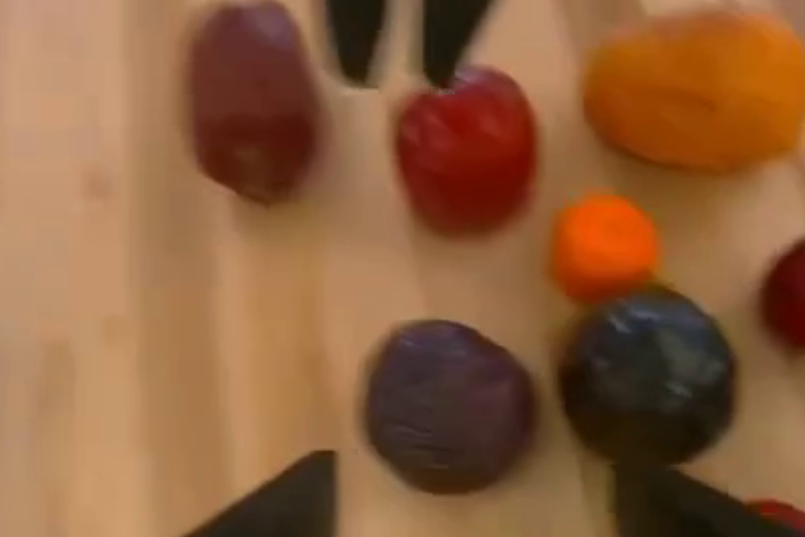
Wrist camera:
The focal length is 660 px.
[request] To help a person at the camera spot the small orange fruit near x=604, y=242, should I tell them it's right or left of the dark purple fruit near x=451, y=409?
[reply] right
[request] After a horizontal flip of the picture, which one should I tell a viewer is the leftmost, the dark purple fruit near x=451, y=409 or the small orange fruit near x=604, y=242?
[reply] the small orange fruit
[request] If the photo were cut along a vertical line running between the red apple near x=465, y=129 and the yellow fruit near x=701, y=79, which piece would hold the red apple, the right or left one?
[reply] left
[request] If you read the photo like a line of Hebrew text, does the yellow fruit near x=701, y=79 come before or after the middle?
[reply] before
